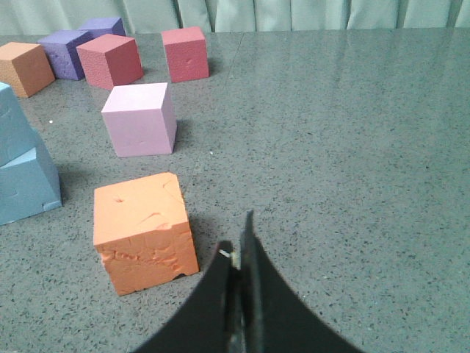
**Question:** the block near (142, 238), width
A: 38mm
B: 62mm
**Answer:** B: 62mm

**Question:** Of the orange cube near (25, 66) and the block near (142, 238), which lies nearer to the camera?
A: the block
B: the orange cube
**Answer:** A: the block

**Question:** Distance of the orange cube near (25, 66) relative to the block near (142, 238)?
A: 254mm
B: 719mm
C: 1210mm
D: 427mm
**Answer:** D: 427mm

